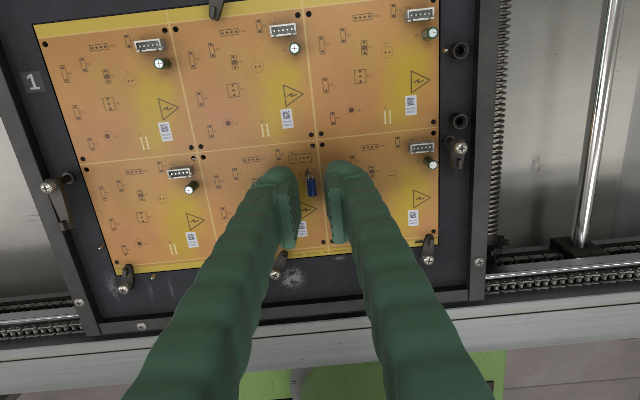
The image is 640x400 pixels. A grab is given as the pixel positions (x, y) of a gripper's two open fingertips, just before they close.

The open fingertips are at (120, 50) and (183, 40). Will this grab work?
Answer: Yes

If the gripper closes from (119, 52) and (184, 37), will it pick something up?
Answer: Yes

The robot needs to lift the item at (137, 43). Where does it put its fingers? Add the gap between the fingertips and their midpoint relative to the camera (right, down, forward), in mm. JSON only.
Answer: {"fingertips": [[118, 64], [187, 26]], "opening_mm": 48, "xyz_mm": [-98, -91, 222]}

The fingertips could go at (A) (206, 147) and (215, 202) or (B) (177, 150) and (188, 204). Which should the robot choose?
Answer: B

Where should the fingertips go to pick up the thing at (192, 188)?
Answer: [[158, 152], [207, 202]]

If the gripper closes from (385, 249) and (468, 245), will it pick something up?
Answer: No

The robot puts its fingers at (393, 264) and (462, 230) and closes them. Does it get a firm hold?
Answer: No

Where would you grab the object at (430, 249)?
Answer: [[427, 212], [427, 280]]

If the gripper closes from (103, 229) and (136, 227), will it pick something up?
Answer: No

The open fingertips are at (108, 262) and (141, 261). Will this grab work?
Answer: No

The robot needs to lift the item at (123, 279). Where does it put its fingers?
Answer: [[106, 276], [149, 277]]

